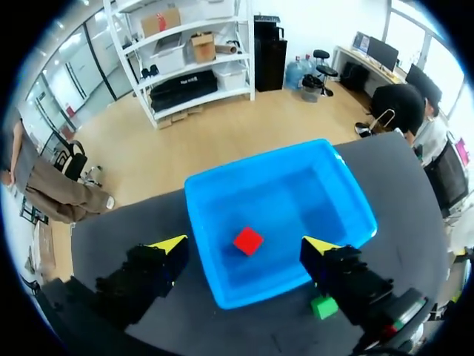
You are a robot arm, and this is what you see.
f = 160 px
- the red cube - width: 31 millimetres
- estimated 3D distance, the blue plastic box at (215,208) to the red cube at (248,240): 77 millimetres
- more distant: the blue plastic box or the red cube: the blue plastic box
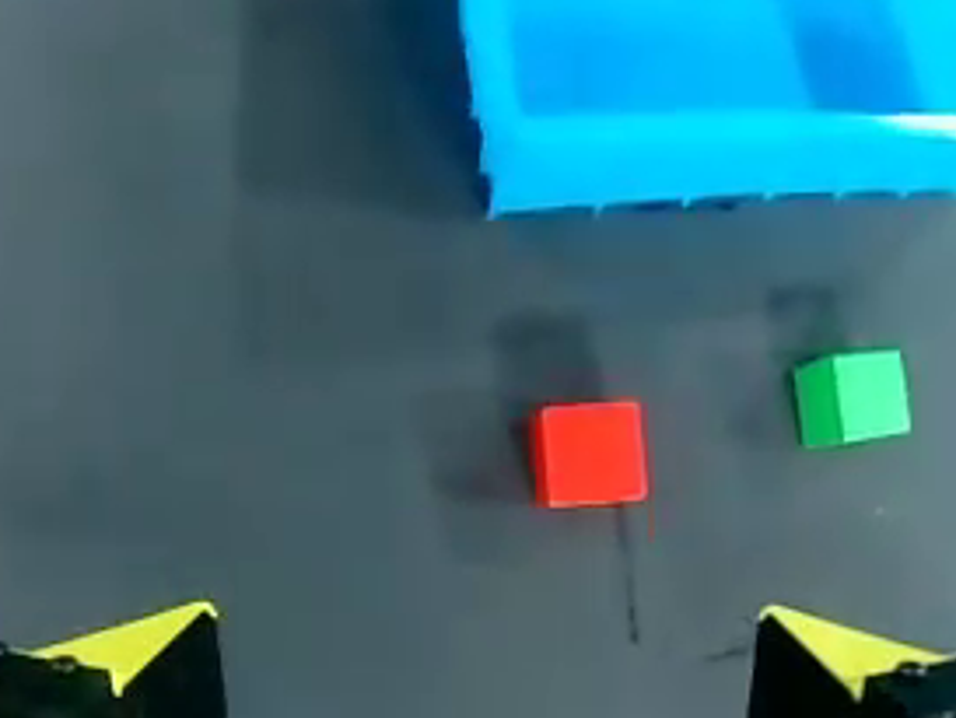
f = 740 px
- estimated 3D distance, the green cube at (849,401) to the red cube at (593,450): 89 millimetres
